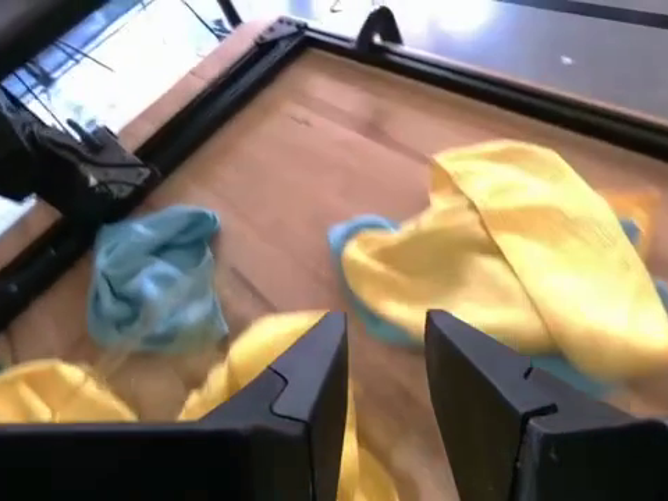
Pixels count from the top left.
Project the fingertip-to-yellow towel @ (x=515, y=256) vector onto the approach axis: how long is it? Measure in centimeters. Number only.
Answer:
18.5
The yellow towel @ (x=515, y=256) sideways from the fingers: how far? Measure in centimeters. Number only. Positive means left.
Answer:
-10.0
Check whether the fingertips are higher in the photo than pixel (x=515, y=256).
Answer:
no
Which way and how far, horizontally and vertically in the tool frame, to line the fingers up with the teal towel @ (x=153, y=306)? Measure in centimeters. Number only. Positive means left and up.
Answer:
[19.7, -14.3]
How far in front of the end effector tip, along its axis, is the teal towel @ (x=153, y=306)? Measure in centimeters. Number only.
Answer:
28.3
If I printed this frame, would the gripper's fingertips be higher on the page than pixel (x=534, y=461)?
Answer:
yes
